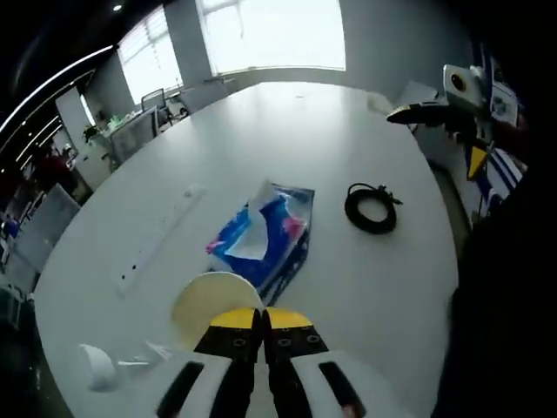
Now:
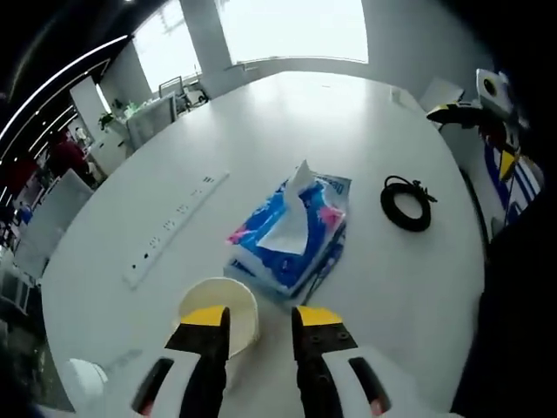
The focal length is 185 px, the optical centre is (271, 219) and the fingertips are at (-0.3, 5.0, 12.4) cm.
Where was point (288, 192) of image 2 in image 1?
[251, 207]
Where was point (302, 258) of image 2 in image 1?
[268, 264]
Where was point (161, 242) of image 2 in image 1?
[147, 252]
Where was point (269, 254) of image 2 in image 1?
[236, 261]
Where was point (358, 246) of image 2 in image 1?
[323, 250]
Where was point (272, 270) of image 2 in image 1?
[240, 274]
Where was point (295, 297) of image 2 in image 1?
[262, 298]
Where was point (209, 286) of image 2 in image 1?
[197, 288]
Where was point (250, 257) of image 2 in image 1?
[221, 264]
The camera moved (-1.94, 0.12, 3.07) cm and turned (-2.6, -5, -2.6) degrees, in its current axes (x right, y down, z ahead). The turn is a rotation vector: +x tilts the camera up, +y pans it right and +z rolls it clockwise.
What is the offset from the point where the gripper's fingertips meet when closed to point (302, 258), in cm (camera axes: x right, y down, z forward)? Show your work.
In image 1: (268, 264)
Lens distortion: small
Without the rotation = (268, 264) rotated by (2.6, 5, 2.6) degrees = (282, 255)
Parallax in x = 282 - 302 = -20 px
Pixels from centre = 282 - 271 = 11 px
Depth = (focal length * move right - pixels from centre * move ahead) / parallax = (185 * (-1.94) - 11 * 3.07) / (-20) = (-358.9 - 33.77) / (-20) = -392.67 / (-20) = 19.6 cm
Right of the camera ≈ 3.5 cm
Down from the camera ≈ 4.3 cm
From the fingertips = (right, down, depth) - fingertips = (3.5, 4.3, 19.6) - (-0.3, 5.0, 12.4) = (3.8, -0.7, 7.2) cm
Between the fingers? no
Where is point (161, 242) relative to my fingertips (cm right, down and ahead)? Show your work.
In image 1: (147, 252)
Lens distortion: too large to triangulate
Depth by eye ≈ 29.5 cm
Right of the camera ≈ -20.1 cm
Down from the camera ≈ 4.2 cm
From the fingertips = (right, down, depth) - fingertips = (-20.1, 4.2, 29.5) - (-0.3, 5.0, 12.4) = (-19.8, -0.8, 17.1) cm
Between the fingers? no
